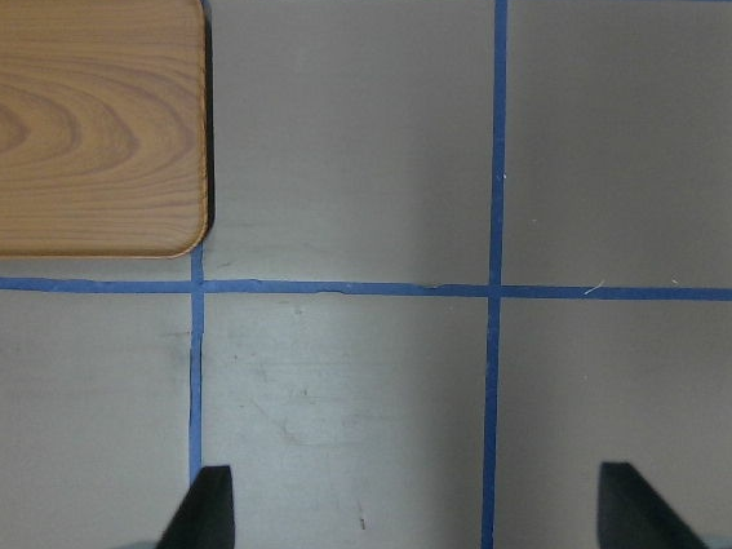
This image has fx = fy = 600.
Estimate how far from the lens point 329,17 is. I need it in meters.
0.476m.
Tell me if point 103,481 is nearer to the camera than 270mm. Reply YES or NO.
NO.
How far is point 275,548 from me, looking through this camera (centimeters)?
50.3cm.
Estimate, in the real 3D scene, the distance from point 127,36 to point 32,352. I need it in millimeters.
268mm.
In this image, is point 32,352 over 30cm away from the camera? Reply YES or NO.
YES.
